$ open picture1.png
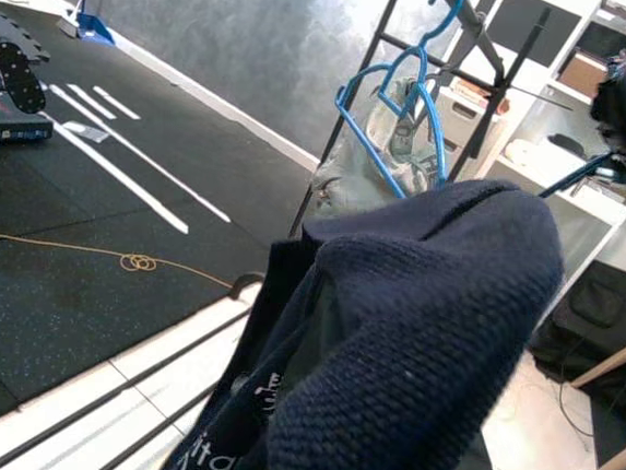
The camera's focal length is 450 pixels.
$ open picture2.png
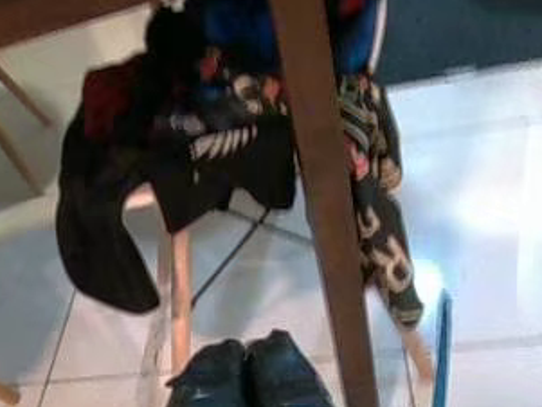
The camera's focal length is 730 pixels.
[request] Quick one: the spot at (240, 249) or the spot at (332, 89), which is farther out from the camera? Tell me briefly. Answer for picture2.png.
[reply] The spot at (240, 249).
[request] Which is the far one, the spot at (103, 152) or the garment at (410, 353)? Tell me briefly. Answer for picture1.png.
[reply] I think the spot at (103, 152).
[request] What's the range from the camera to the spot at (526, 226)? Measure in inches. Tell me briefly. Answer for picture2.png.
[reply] I'd say 44.4 inches.
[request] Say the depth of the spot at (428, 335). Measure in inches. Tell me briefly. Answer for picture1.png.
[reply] 3.1 inches.
